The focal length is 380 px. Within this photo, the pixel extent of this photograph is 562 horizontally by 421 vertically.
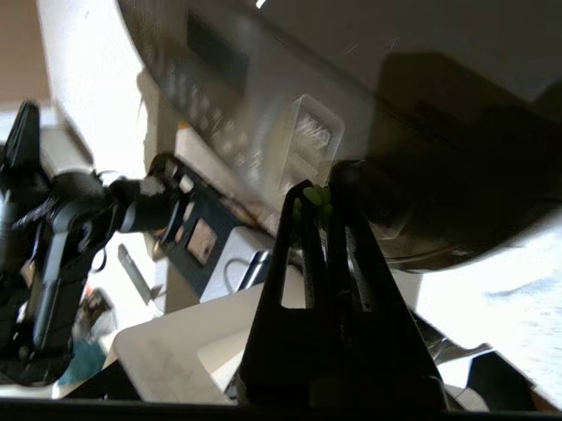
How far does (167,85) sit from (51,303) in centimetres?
41.3

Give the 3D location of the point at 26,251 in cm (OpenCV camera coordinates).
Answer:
(-29.2, 4.6, 43.1)

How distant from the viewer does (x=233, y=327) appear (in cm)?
31.3

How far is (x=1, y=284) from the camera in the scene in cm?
43.1

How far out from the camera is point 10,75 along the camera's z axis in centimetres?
144.8

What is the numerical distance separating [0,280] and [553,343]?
1.799 ft

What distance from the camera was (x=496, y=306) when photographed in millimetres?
299

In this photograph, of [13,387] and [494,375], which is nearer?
[13,387]

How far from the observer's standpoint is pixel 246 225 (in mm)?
470

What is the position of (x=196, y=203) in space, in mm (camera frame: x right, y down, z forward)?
(-115, -9, 513)

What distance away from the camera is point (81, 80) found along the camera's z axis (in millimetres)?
721

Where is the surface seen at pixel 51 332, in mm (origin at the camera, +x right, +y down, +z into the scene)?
(-300, 160, 490)

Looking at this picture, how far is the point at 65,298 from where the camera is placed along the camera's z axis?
481 millimetres

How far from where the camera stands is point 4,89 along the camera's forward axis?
4.768 ft

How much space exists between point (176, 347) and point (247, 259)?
7.00 inches

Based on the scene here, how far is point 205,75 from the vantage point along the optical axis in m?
0.156

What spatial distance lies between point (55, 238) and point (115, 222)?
6.8 centimetres

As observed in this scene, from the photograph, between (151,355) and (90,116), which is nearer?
(151,355)

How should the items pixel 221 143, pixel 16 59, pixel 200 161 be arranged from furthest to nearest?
pixel 16 59, pixel 200 161, pixel 221 143

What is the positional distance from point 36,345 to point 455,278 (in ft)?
1.671

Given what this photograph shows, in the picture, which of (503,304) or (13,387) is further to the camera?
(13,387)

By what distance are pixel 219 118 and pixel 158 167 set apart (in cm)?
39.9

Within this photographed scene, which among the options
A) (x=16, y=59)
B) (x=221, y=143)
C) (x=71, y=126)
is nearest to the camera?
(x=221, y=143)
